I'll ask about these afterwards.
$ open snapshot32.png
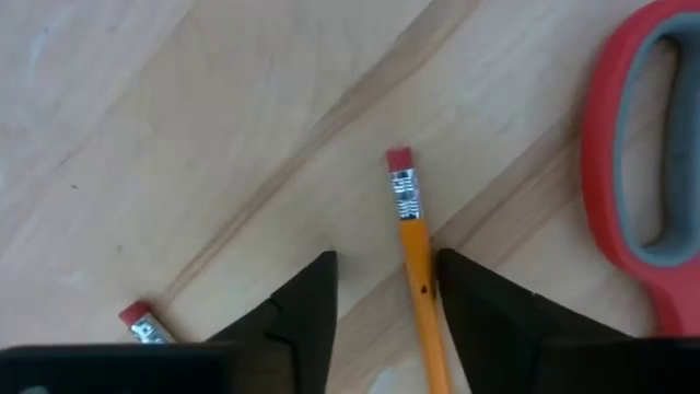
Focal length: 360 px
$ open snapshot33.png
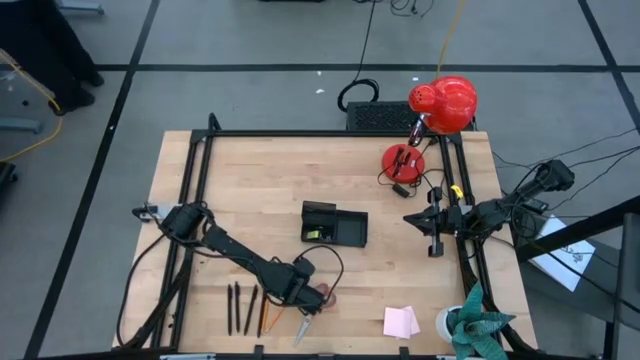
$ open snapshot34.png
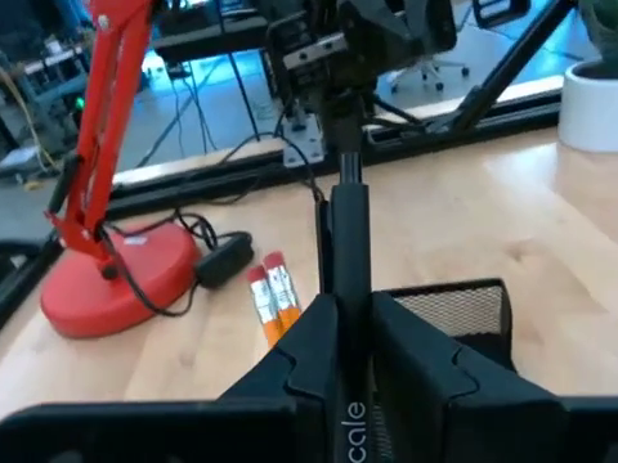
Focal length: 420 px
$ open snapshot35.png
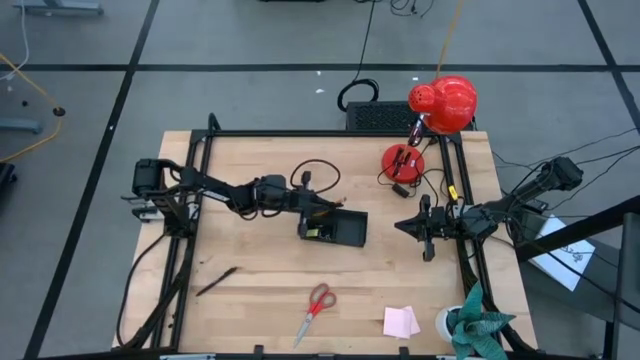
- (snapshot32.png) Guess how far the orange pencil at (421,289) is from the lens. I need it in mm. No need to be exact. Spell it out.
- ninety-one millimetres
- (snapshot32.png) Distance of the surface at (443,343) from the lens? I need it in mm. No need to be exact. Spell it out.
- ninety-six millimetres
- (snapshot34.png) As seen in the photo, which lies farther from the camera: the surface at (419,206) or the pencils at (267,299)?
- the surface at (419,206)
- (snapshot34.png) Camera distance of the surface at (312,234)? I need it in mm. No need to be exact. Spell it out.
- four hundred seven millimetres
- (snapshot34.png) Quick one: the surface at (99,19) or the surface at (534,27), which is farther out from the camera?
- the surface at (534,27)
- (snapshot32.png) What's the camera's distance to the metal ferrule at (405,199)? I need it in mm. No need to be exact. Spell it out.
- eighty-nine millimetres
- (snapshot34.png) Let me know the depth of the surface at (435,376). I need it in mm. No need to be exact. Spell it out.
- sixty-four millimetres
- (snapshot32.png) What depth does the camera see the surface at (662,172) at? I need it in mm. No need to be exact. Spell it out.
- eighty-seven millimetres
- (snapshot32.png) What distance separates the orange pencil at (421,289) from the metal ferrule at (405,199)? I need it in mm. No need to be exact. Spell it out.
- twenty-four millimetres
